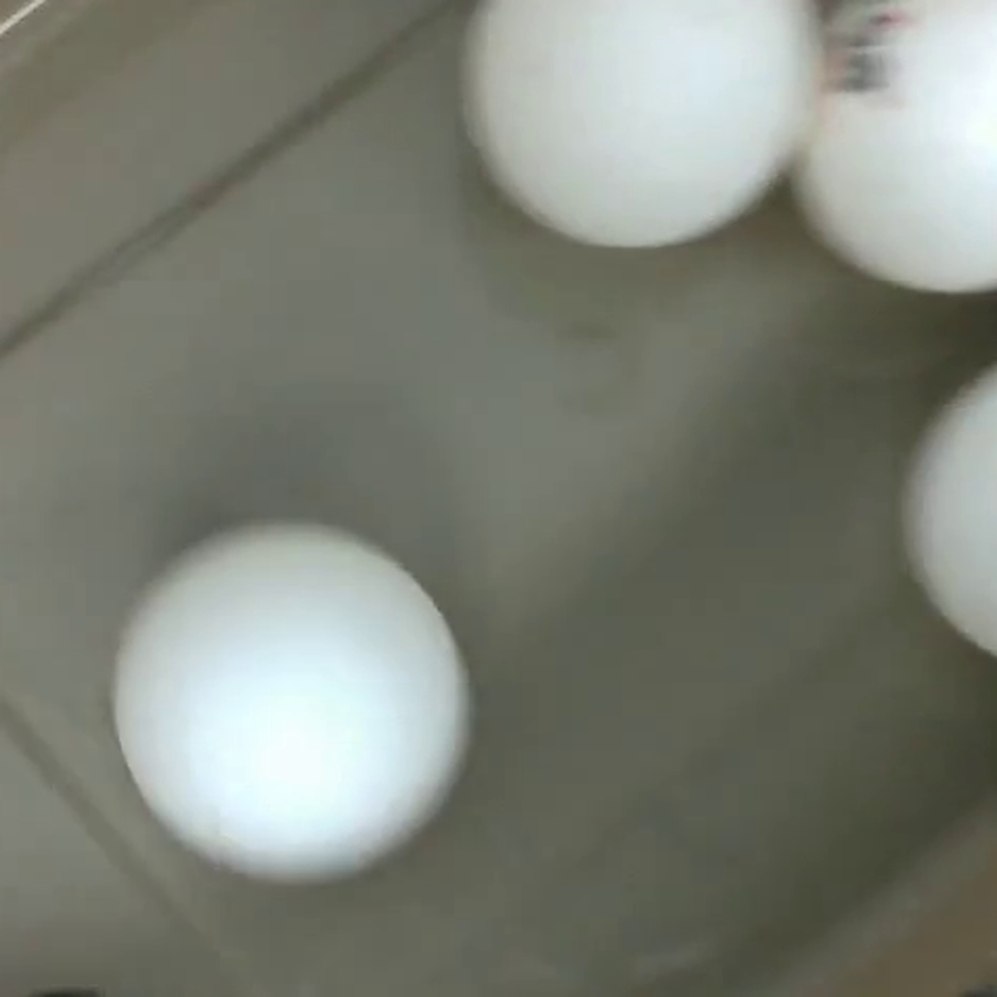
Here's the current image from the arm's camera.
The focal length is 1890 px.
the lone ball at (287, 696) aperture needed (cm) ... 4.0
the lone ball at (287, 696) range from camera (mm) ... 199
